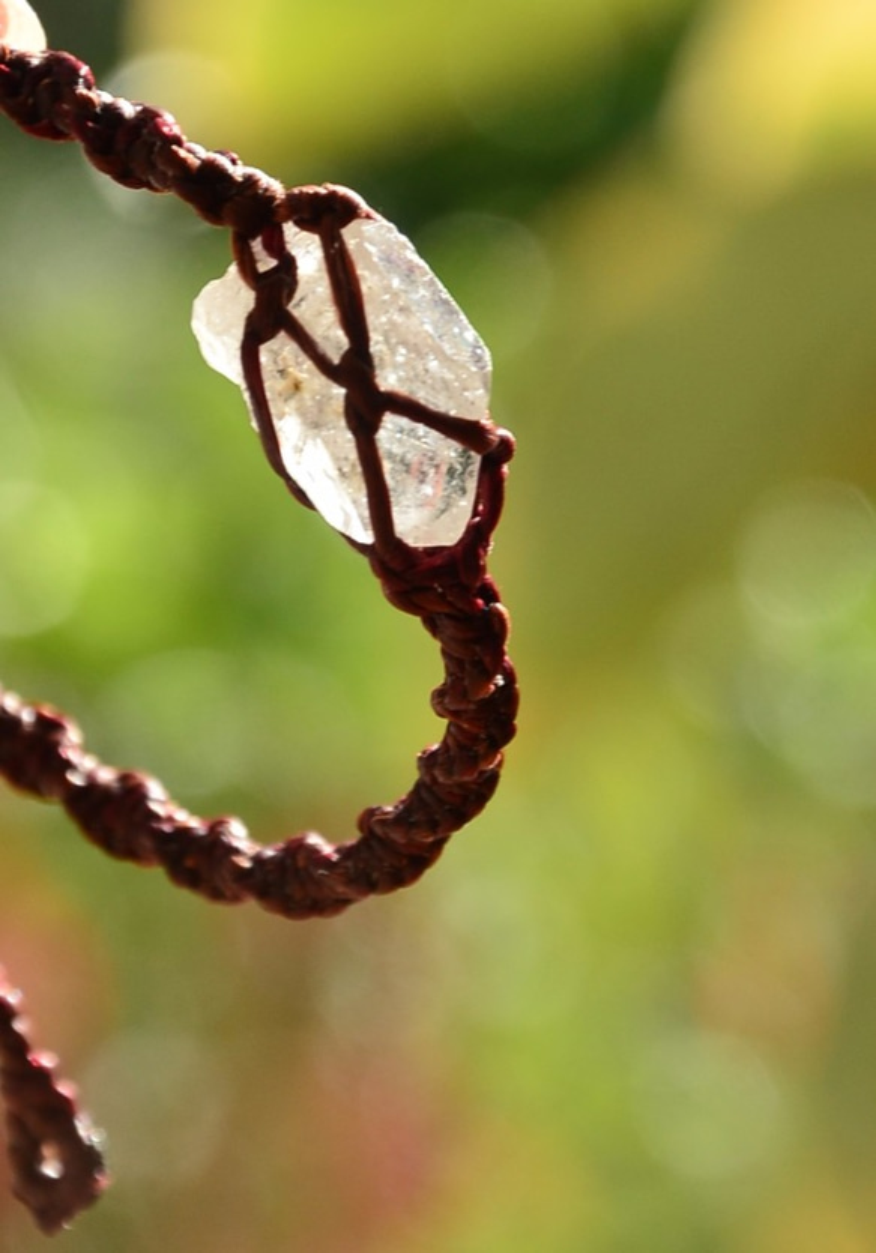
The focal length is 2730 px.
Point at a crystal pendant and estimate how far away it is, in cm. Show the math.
Location: (400, 365)
Edge pixels: (286, 227), (454, 543)
Apparent span = sqrt((454 - 286)**2 + (543 - 227)**2) = 358 px
Actual span ~ 1.6 cm
Distance = focal length * actual span / apparent span = 2730 * 1.6 / 358 = 12.2 cm
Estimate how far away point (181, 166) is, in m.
0.121
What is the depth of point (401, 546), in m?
0.121
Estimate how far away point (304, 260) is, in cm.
12.3
